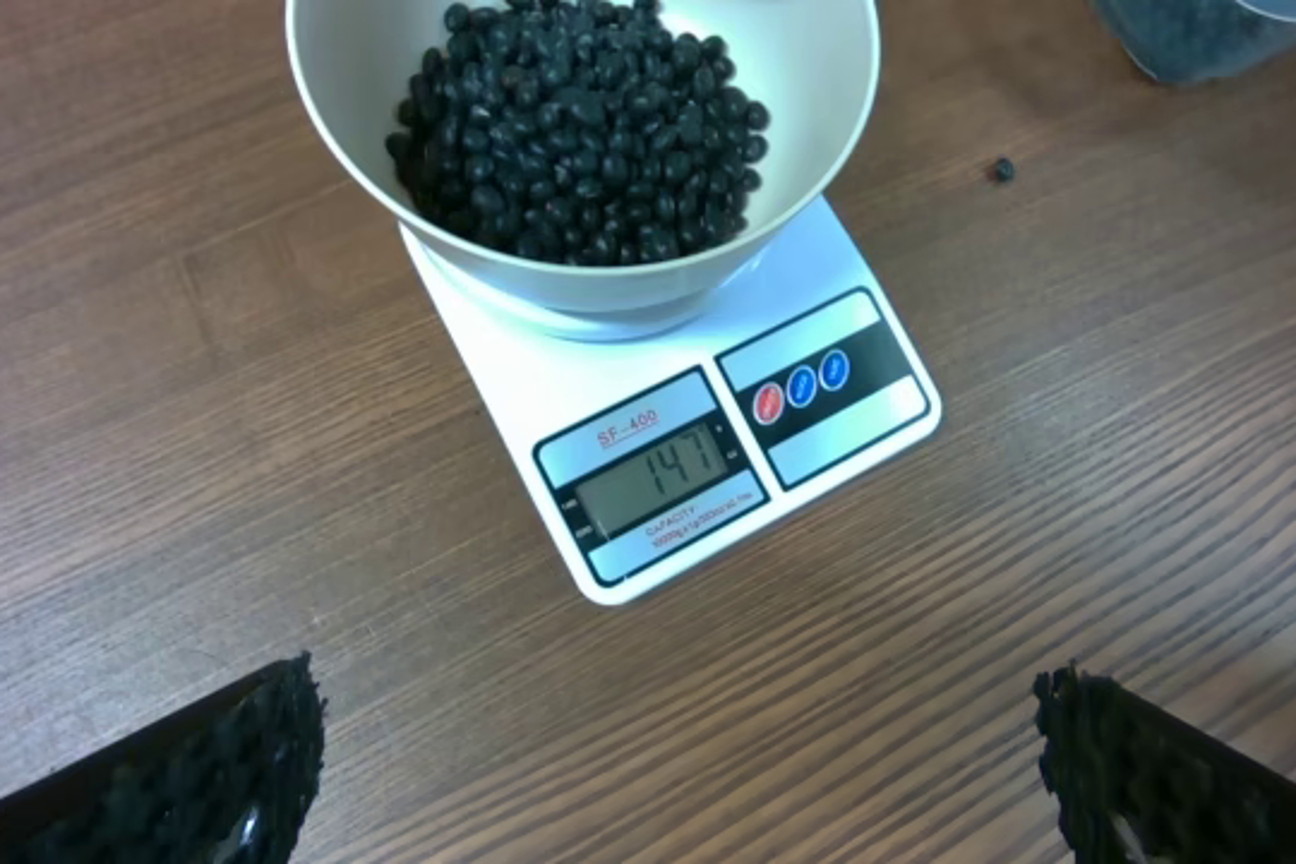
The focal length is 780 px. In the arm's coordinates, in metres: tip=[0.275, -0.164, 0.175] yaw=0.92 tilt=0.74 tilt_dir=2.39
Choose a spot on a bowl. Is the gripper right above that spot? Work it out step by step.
Bowl: pixel (802, 39)
Going straight down, the gripper lands at: (648, 677)
Error right in the image ≈ 0.045 m
Error up in the image ≈ 0.210 m
Image right, in the arm's axes = (cos(yaw), sin(yaw)) = (cos(0.92), sin(0.92)) = (0.606, 0.796)
Image up, in the arm's axes = (-sin(yaw), cos(yaw)) = (-0.796, 0.606)
Move = error right × image right + error up × image up = 0.045 × (0.606, 0.796) + 0.210 × (-0.796, 0.606) = (-0.140, 0.163) m
Goal = tip + move = (0.275, -0.164) + (-0.140, 0.163) = (0.135, -0.001) m
Distance to move = √((-0.140)² + 0.163²) = 0.215 m
Lined up (within 0.02 m)? 0.215 ≥ 0.02, so no
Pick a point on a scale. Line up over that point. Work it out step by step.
Scale: pixel (690, 411)
Going straight down, the gripper lands at: (648, 677)
Error right in the image ≈ 0.012 m
Error up in the image ≈ 0.092 m
Image right, in the arm's axes = (cos(yaw), sin(yaw)) = (cos(0.92), sin(0.92)) = (0.606, 0.796)
Image up, in the arm's axes = (-sin(yaw), cos(yaw)) = (-0.796, 0.606)
Move = error right × image right + error up × image up = 0.012 × (0.606, 0.796) + 0.092 × (-0.796, 0.606) = (-0.066, 0.065) m
Goal = tip + move = (0.275, -0.164) + (-0.066, 0.065) = (0.209, -0.099) m
Distance to move = √((-0.066)² + 0.065²) = 0.093 m
Lined up before moving (within 0.02 m)? 0.093 ≥ 0.02, so no
